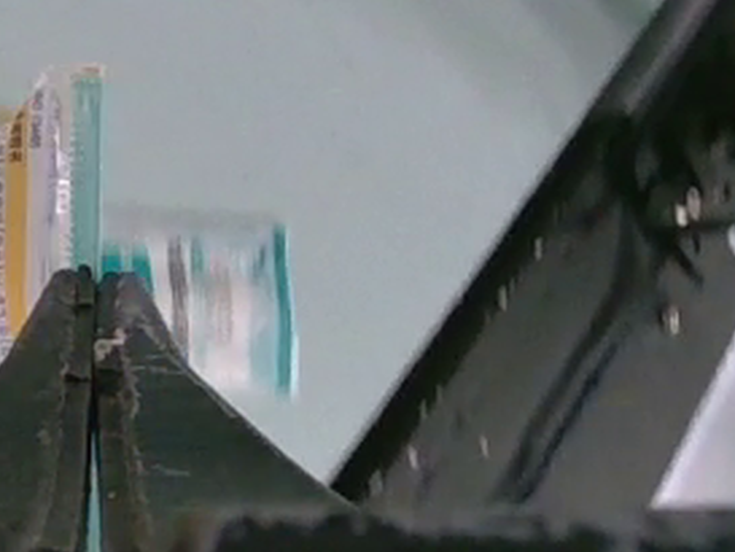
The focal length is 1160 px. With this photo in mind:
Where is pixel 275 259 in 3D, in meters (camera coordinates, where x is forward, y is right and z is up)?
(0.424, -0.034, 0.006)

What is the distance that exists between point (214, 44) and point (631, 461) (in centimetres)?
26.0

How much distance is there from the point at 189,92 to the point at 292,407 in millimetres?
118

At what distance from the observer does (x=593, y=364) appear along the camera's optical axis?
53.4cm

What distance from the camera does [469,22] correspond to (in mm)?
515

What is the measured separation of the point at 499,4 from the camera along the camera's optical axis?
529 mm

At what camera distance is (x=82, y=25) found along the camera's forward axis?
382mm

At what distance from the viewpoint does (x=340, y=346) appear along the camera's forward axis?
44.4cm

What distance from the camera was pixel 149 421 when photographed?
9.4 centimetres

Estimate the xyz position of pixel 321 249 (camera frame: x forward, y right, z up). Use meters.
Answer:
(0.443, -0.019, 0.010)

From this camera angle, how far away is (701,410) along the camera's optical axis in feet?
1.90

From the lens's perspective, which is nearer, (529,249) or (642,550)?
(642,550)

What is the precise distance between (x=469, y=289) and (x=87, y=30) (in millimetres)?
196

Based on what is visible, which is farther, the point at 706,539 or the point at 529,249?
the point at 529,249

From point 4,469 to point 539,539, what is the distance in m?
0.06

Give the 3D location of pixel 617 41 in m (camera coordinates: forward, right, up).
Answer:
(0.584, 0.116, 0.113)

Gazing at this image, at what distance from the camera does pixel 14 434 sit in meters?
0.09

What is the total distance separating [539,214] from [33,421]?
1.476 feet

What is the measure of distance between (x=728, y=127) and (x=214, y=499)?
1.828ft

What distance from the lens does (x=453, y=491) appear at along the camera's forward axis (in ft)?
1.55
